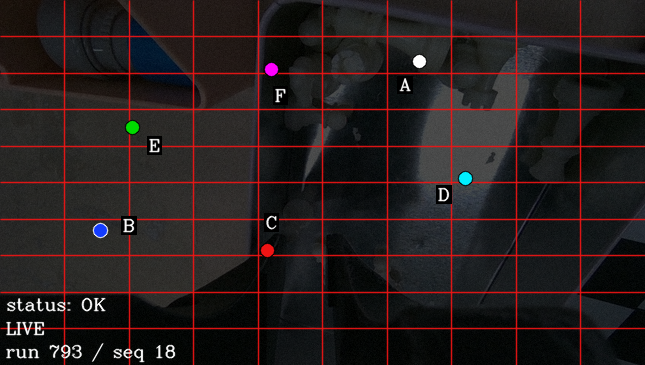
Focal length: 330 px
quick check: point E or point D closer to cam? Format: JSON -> {"answer": "point D"}
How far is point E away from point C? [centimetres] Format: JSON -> {"answer_cm": 11.4}
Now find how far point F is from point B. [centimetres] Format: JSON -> {"answer_cm": 19.3}
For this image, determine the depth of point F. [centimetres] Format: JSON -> {"answer_cm": 9.9}
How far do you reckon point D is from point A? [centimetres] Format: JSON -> {"answer_cm": 6.0}
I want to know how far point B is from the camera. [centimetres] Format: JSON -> {"answer_cm": 21.8}
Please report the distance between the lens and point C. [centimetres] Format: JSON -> {"answer_cm": 11.6}
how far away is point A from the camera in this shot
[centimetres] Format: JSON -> {"answer_cm": 11.2}
